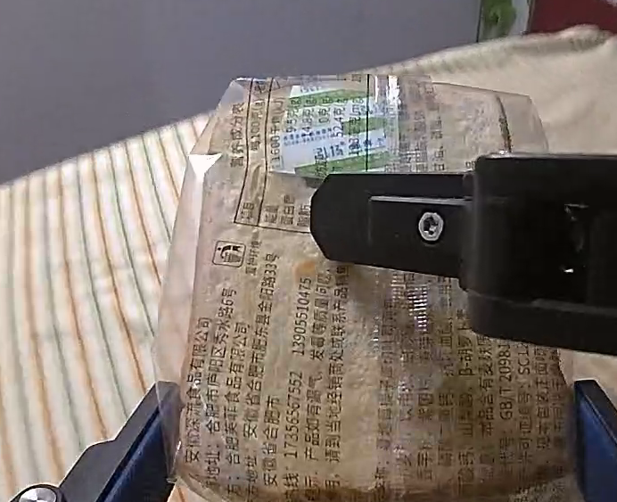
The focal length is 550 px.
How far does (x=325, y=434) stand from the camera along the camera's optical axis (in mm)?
80

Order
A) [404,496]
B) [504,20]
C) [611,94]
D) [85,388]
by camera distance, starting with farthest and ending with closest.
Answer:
[504,20]
[611,94]
[85,388]
[404,496]

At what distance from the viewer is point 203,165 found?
0.104 m

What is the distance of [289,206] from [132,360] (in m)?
0.111

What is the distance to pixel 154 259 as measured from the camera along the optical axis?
21.4 cm

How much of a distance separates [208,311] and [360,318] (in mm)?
26

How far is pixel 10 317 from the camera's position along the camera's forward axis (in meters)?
0.195

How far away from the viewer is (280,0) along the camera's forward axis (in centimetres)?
68.2

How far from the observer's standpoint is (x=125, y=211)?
236 mm

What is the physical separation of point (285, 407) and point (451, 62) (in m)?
0.291

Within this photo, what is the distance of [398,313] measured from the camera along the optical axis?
8.6 cm

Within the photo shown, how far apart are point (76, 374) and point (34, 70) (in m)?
0.556

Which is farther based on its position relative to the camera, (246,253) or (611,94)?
(611,94)

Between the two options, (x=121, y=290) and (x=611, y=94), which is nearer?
(x=121, y=290)

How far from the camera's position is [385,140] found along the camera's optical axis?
10.3 cm

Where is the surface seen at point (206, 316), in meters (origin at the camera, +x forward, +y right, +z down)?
(0.092, -0.017, 0.011)

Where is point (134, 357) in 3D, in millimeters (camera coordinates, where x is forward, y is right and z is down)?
(181, -61, 36)
